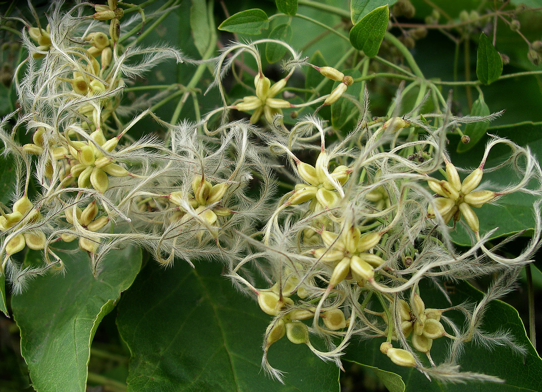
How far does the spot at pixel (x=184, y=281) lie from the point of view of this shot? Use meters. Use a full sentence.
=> The distance between the lens and the spot at pixel (x=184, y=281) is 0.159 m.
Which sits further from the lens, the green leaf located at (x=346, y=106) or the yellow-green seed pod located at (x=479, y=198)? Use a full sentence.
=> Of the yellow-green seed pod located at (x=479, y=198) and the green leaf located at (x=346, y=106), the one farther from the camera is the green leaf.
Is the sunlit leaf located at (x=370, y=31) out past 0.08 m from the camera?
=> Yes.
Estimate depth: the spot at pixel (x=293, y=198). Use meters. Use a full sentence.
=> The camera is separated from the spot at pixel (x=293, y=198) by 0.121 m.
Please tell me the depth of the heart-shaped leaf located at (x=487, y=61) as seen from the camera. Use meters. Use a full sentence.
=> By my estimate, the heart-shaped leaf located at (x=487, y=61) is 0.145 m from the camera.
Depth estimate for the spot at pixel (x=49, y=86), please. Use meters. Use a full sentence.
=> In this image, the depth of the spot at pixel (x=49, y=86) is roughly 0.133 m.
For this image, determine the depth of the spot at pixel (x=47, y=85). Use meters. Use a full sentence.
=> The spot at pixel (x=47, y=85) lies at roughly 0.132 m from the camera.
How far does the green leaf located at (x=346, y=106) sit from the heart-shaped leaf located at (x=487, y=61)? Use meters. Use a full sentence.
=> From the heart-shaped leaf located at (x=487, y=61) to the green leaf located at (x=346, y=106) it is 0.038 m.
